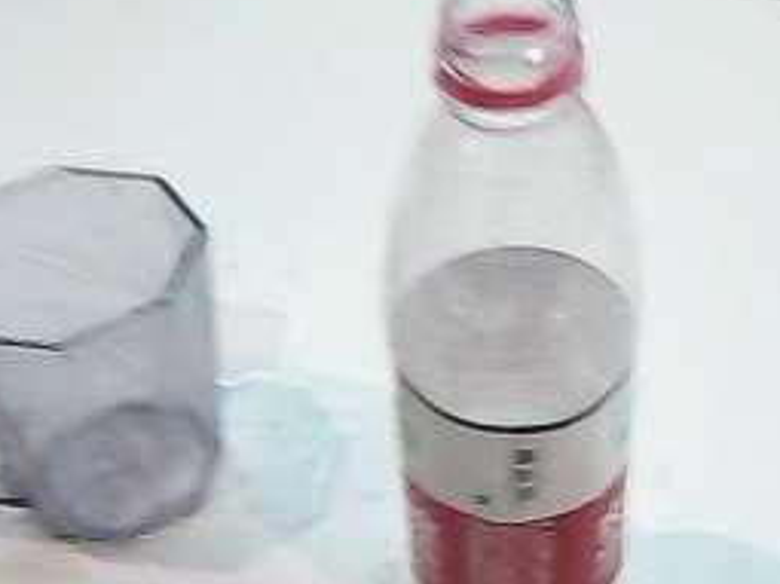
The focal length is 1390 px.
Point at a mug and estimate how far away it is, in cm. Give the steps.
Location: (62, 282)
Edges: (17, 183), (28, 506)
Apparent size = √((28 - 17)² + (506 - 183)²) = 323 px
Real size ≈ 10.1 cm
Distance from the camera = focal length × real size / apparent size = 1390 × 10.1 / 323 = 43.5 cm
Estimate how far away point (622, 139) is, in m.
0.62
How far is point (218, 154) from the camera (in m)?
0.61
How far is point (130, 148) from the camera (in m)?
0.61
